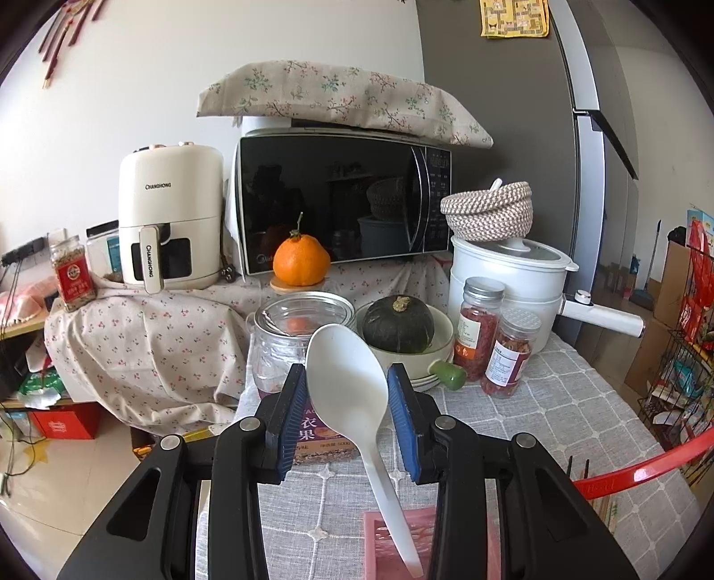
Determine whether the white spoon at [346, 383] or pixel [133, 354] is closer to the camera. The white spoon at [346, 383]
Determine whether pixel [405, 329] or pixel [334, 487] is closer to the camera. Pixel [334, 487]
Determine whether pixel [491, 158] or pixel [356, 237] is closer to the camera. Pixel [356, 237]
Determine whether pixel [548, 260] or pixel [357, 266] is closer to the camera. Pixel [548, 260]
How far are pixel [356, 237] and the white spoon at [346, 383] from each other? About 0.422 m
Could you work out the distance between pixel [405, 329] and pixel [491, 158]? About 0.601 m
